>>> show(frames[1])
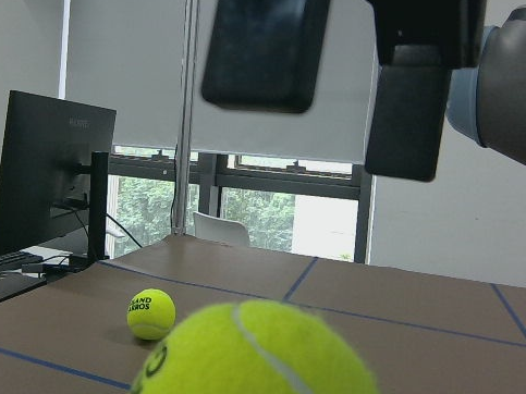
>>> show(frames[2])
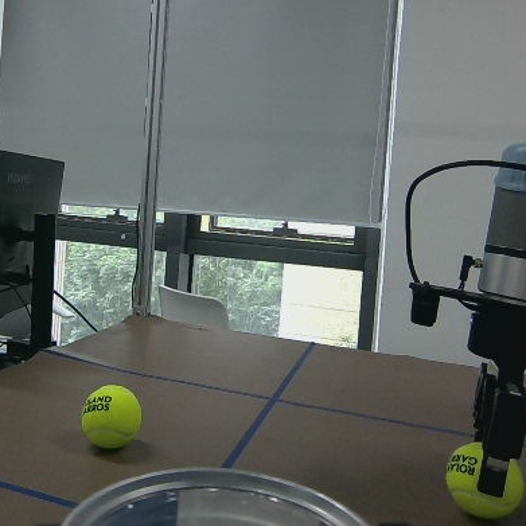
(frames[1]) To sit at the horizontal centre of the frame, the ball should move right.
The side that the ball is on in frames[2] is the left.
